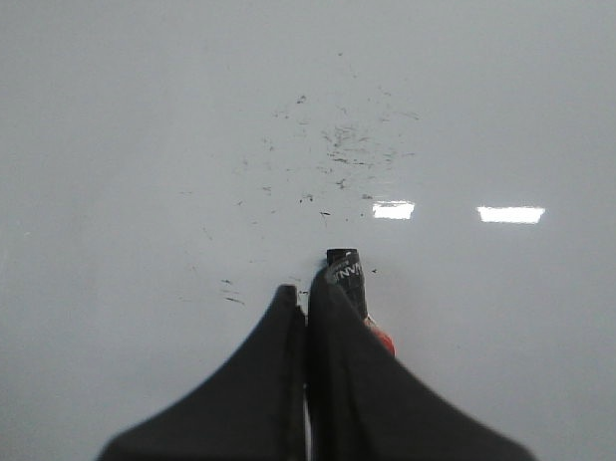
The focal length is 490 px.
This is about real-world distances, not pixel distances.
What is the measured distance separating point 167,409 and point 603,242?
33.0cm

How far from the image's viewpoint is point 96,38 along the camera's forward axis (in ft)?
1.138

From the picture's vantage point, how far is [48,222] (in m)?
0.345

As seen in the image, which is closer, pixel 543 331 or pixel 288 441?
pixel 288 441

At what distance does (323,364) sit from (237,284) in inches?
9.63

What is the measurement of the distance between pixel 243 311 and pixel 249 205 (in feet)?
0.236

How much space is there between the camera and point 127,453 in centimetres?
5.4

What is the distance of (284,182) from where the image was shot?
1.098ft

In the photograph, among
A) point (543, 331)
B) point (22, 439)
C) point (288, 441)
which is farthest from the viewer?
point (22, 439)

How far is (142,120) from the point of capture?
343mm

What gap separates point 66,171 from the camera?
34.6 centimetres

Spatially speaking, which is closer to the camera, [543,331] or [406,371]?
[406,371]

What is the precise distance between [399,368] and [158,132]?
0.300m

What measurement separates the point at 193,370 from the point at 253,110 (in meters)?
0.182

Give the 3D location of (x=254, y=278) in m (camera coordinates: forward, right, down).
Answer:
(0.334, -0.036, 0.032)

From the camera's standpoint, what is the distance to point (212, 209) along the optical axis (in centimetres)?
33.8

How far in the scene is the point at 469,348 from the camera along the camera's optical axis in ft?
1.058

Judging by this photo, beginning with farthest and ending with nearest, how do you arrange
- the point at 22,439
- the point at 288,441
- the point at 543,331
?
the point at 22,439 > the point at 543,331 > the point at 288,441

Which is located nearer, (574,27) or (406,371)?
(406,371)

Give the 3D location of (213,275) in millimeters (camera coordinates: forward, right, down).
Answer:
(336, -64, 31)

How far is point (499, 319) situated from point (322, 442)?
10.36 inches

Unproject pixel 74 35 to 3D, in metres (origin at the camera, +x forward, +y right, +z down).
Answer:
(0.348, -0.167, -0.140)

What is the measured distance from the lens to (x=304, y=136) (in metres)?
0.335
